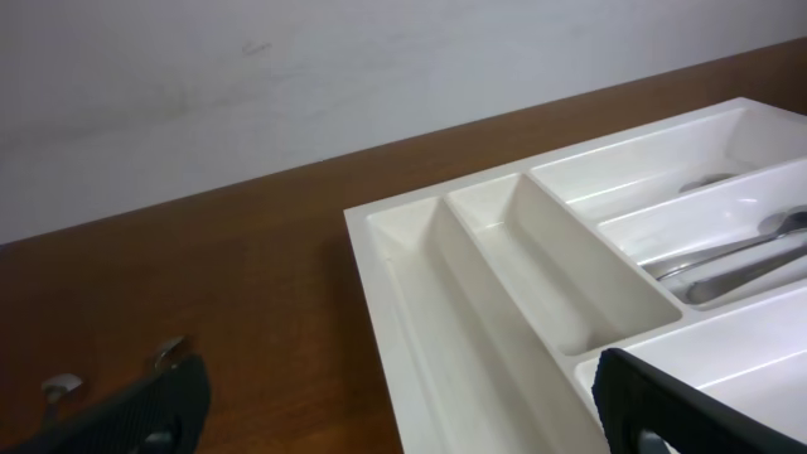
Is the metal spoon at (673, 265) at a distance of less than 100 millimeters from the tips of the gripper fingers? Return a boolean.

False

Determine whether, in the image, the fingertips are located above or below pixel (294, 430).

Above

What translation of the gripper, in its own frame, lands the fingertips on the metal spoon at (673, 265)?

211 millimeters to the right, 94 millimeters down and 202 millimeters forward

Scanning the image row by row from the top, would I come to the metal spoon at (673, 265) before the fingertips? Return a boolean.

True

